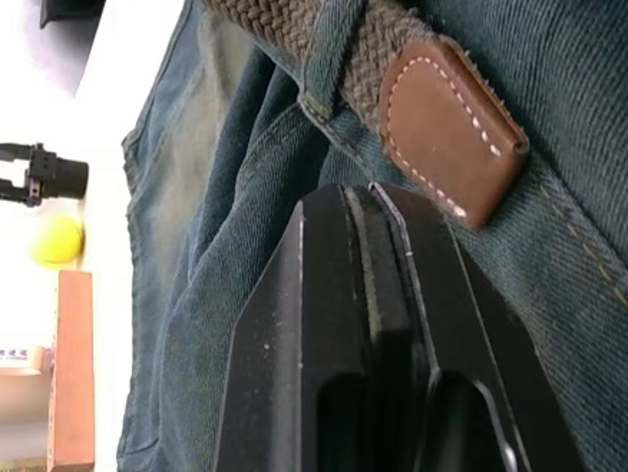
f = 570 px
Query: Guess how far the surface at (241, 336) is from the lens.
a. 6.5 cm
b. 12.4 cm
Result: a
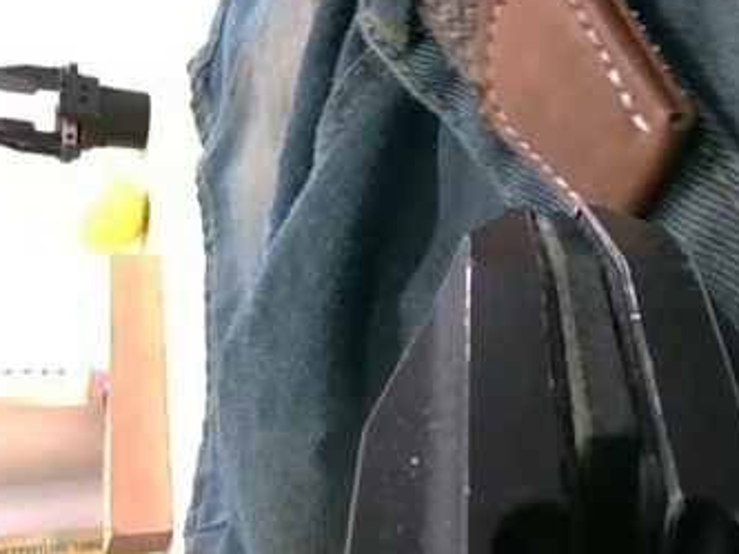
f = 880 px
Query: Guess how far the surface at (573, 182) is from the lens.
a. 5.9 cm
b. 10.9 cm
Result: b
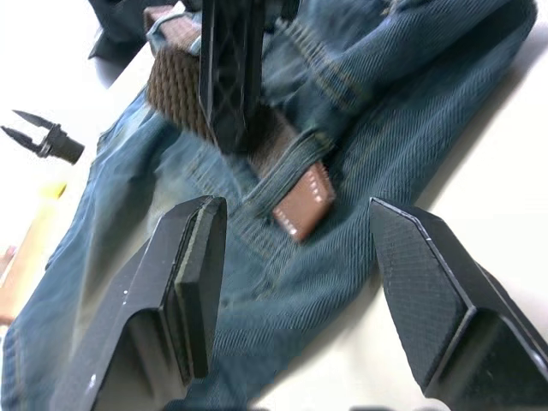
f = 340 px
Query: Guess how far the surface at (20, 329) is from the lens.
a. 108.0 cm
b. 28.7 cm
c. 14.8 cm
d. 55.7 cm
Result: b
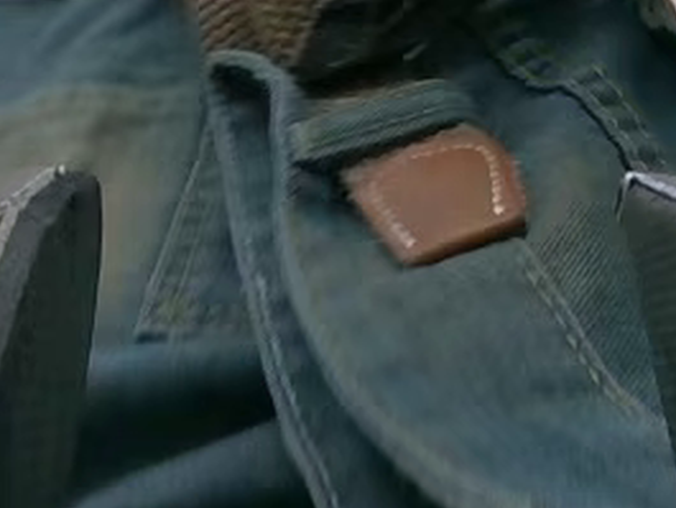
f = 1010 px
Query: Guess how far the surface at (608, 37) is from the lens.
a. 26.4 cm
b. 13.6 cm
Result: a
